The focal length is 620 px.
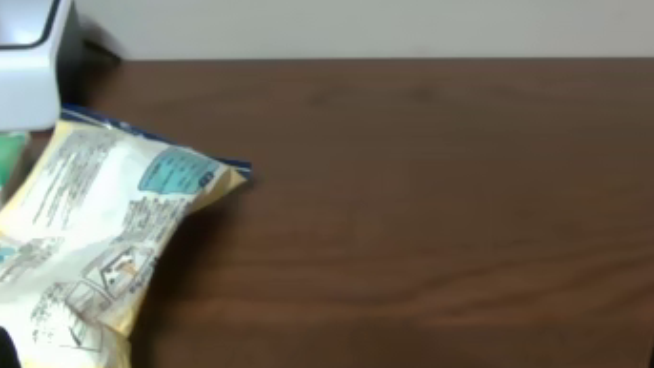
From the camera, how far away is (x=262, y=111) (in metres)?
0.517

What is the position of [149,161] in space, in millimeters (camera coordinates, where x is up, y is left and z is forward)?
(13, 101, 353)

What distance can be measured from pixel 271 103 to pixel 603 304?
306mm

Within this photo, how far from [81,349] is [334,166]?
9.15 inches

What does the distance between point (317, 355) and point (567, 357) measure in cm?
12.1

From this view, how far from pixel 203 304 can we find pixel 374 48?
0.349 m

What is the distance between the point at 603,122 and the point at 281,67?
0.947 ft

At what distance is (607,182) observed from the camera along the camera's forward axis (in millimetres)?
426

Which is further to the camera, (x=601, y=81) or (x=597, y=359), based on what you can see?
(x=601, y=81)

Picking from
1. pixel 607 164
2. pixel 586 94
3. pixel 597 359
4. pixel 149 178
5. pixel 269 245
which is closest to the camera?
pixel 597 359

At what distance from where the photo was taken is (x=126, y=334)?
0.900ft

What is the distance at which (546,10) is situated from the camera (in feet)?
1.908

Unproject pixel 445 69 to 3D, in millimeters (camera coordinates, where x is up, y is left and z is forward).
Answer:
(109, -113, 585)

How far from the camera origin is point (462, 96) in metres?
0.534

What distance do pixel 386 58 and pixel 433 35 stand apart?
51mm

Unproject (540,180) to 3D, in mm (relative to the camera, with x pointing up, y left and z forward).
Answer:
(3, -148, 429)

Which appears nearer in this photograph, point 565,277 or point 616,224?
point 565,277

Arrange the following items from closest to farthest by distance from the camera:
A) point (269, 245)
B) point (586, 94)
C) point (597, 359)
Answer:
1. point (597, 359)
2. point (269, 245)
3. point (586, 94)

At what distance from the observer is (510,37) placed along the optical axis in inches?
23.45

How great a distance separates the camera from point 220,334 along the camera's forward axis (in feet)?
1.043

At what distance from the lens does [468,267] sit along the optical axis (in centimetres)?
35.6

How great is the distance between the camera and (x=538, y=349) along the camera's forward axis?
1.008 feet

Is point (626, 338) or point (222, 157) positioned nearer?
point (626, 338)
